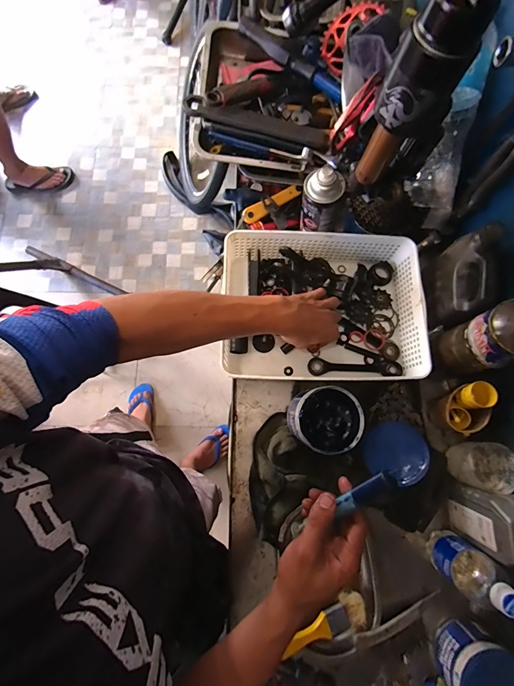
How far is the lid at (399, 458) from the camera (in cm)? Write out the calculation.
Edge pixels: (362, 454), (430, 454)
Physical span ≈ 11.3 cm
Span in pixels = 430 − 362 = 68 px
Focal length ≈ 330 px
Distance = focal length × physical span ÷ span in pixels = 330 × 11.3 ÷ 68 = 54.8 cm
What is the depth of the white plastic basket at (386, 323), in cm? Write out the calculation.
Edge pixels: (221, 293), (424, 293)
Physical span ≈ 35.1 cm
Span in pixels = 424 − 221 = 203 px
Distance = focal length × physical span ÷ span in pixels = 330 × 35.1 ÷ 203 = 57.1 cm
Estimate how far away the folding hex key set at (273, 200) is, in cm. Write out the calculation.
Edge pixels: (240, 221), (299, 190)
Physical span ≈ 12.9 cm
Span in pixels = √((299 − 240)² + (221 − 190)²) = 67 px
Distance = focal length × physical span ÷ span in pixels = 330 × 12.9 ÷ 67 = 63.5 cm
